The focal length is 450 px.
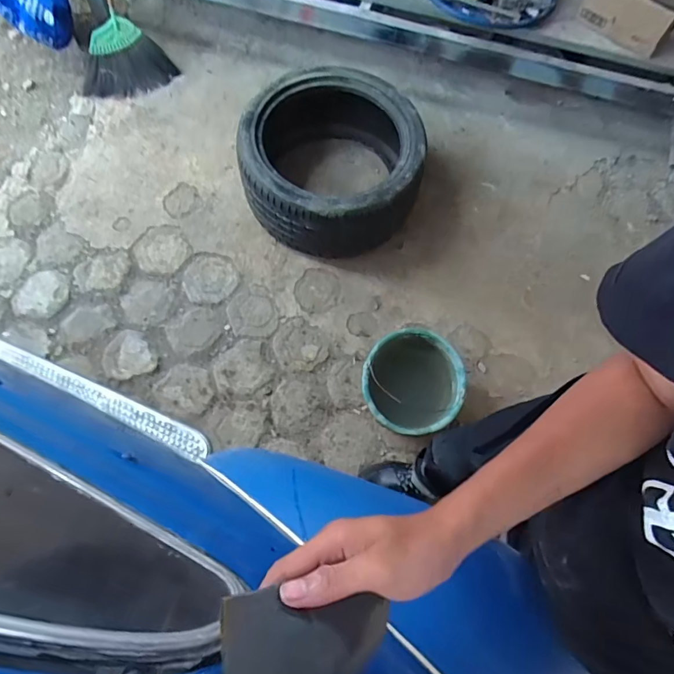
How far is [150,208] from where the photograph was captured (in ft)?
5.292

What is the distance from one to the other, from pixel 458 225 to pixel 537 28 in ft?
2.128

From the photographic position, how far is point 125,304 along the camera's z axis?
147.0cm

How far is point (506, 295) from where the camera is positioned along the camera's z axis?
1596 mm

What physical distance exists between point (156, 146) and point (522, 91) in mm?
1415

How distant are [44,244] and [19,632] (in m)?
1.593

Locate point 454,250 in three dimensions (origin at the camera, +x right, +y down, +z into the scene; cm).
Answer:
(41.4, -30.3, 160.1)

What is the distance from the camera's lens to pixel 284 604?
26.6 centimetres

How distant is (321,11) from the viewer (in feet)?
5.131

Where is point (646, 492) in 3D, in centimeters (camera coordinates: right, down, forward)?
(22.9, 11.6, 32.8)

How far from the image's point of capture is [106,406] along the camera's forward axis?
1.154 m

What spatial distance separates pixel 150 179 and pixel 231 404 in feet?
2.854

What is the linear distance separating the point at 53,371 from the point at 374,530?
3.937ft

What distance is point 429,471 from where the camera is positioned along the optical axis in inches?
41.22

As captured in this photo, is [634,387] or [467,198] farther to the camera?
[467,198]

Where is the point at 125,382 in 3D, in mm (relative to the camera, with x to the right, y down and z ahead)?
(-649, 143, 1375)

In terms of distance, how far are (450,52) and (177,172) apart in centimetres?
104.7

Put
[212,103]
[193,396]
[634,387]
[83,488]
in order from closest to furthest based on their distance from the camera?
1. [634,387]
2. [83,488]
3. [193,396]
4. [212,103]

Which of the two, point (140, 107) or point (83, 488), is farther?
point (140, 107)

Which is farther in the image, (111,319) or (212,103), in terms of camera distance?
(212,103)

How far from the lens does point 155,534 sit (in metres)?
0.432

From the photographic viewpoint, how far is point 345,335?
1.498 metres

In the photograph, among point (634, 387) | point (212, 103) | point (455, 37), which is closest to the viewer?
point (634, 387)
